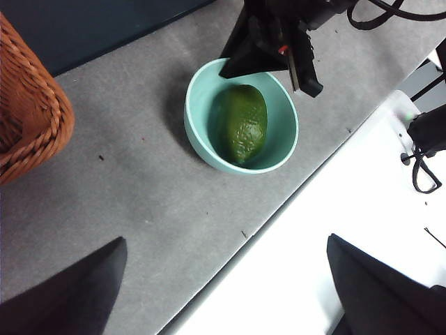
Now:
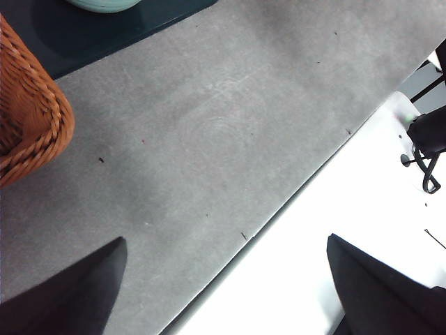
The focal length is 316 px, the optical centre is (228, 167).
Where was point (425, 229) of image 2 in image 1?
[425, 228]
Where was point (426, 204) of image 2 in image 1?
[425, 203]
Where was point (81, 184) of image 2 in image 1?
[81, 182]
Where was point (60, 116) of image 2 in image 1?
[60, 113]
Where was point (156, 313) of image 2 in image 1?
[156, 311]
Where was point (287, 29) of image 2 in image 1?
hidden
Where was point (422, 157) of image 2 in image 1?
[422, 155]
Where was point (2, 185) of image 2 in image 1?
[2, 182]
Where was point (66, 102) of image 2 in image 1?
[66, 99]
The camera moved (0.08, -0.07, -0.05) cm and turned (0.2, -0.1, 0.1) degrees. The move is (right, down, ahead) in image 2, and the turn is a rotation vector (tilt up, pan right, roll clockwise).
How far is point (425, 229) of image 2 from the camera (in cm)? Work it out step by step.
Same point in image 1: (425, 228)
Lens distortion: small
Corrected for the turn = (425, 228) rotated by (-0.2, 0.1, -0.1) degrees = (426, 229)
Shift in x = 426 − 425 = 1 px, too small to triangulate
Estimated depth ≈ 44.5 cm
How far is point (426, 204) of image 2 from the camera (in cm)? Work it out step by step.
Same point in image 1: (425, 203)
Lens distortion: small
Corrected for the turn = (425, 203) rotated by (-0.2, 0.1, -0.1) degrees = (426, 204)
Shift in x = 426 − 426 = 0 px, too small to triangulate
Estimated depth ≈ 46.1 cm
